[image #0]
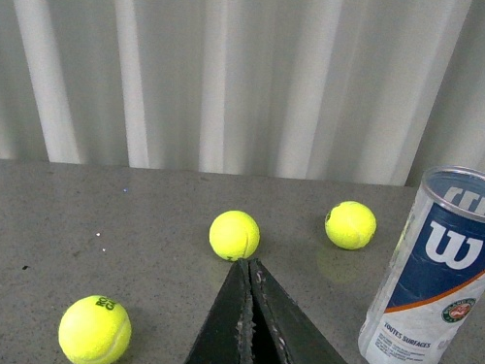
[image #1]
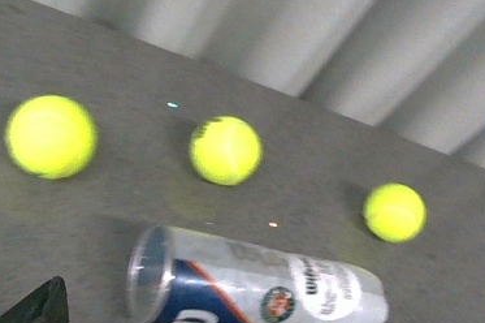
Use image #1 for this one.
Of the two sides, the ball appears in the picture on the left.
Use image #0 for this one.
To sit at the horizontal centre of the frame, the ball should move right.
